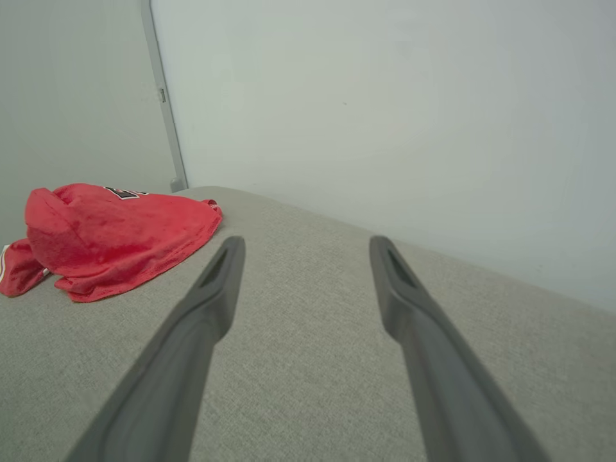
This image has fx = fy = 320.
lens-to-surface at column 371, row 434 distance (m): 0.217
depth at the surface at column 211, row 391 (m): 0.245
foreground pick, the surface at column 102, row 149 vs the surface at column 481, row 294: surface at column 481, row 294
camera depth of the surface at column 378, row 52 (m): 0.520
